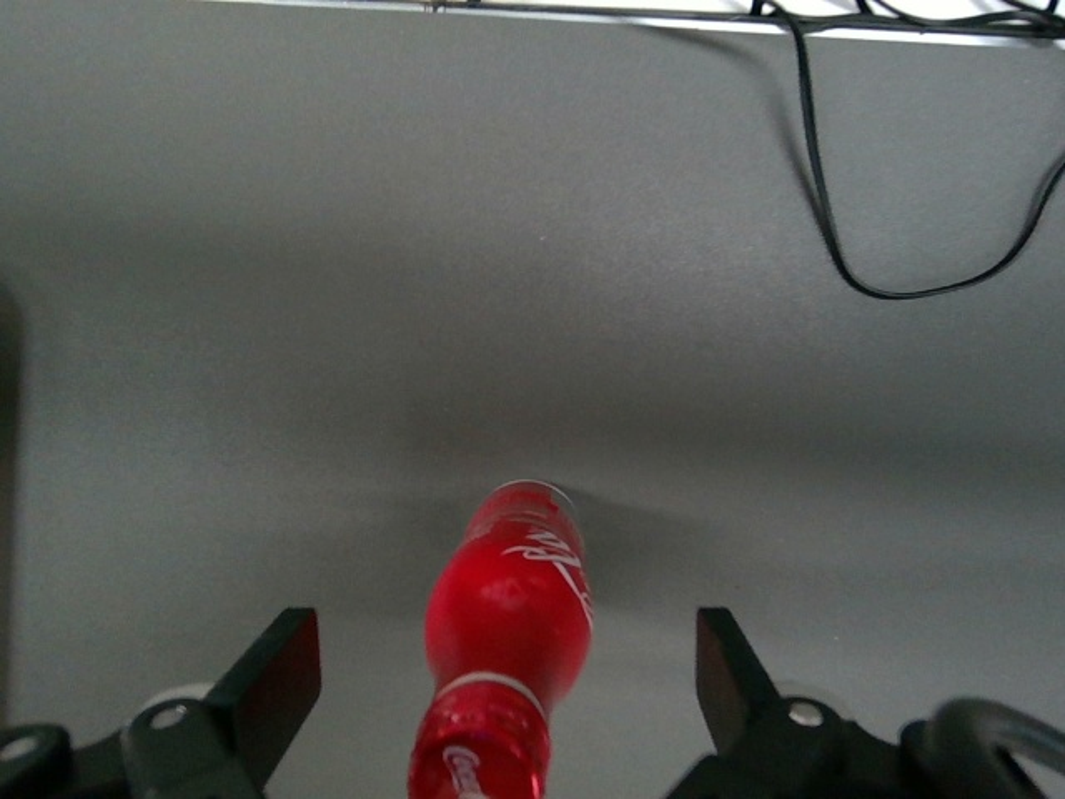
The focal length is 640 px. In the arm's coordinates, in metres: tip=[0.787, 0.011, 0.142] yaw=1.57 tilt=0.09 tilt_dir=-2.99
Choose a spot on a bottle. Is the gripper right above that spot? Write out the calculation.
Bottle: at (508, 620)
Spot straight below the gripper: (502, 608)
Offset right in the picture: about 0.002 m
Offset up in the picture: about -0.003 m
Picture right, in the arm's axes = (cos(yaw), sin(yaw)) = (cos(1.57), sin(1.57)) = (0.001, 1.000)
Picture up, in the arm's axes = (-sin(yaw), cos(yaw)) = (-1.000, 0.001)
Move = offset right * picture right + offset up * picture up = 0.002 * (0.001, 1.000) + (-0.003) * (-1.000, 0.001) = (0.003, 0.002) m
Target = tip + move = (0.787, 0.011) + (0.003, 0.002) = (0.790, 0.013) m
Distance to move = sqrt(0.003^2 + 0.002^2) = 0.004 m
Lined up (within 0.02 m)? 0.004 < 0.02, so yes
